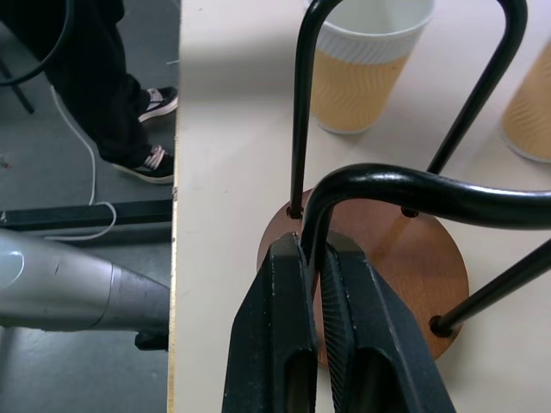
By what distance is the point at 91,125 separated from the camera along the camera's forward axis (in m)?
0.917

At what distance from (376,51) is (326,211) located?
14.8 cm

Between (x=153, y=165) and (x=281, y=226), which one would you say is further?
(x=153, y=165)

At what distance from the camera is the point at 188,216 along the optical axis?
0.225 m

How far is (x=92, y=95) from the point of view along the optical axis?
2.759 feet

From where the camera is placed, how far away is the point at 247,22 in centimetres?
31.8

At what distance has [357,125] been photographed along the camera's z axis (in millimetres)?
244

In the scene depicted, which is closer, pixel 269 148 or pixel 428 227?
pixel 428 227

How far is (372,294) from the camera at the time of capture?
67 millimetres

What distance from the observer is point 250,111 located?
0.876 ft

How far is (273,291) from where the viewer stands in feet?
0.224

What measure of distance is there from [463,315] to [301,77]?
0.108 m

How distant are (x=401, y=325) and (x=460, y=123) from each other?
0.409 ft

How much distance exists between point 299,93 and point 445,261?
110 mm

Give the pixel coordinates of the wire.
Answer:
(312, 225)

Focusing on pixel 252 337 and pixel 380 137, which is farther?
pixel 380 137

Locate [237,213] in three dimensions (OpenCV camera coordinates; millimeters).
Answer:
(-22, 5, 226)

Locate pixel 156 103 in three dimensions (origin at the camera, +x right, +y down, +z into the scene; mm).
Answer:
(-411, -372, 1221)
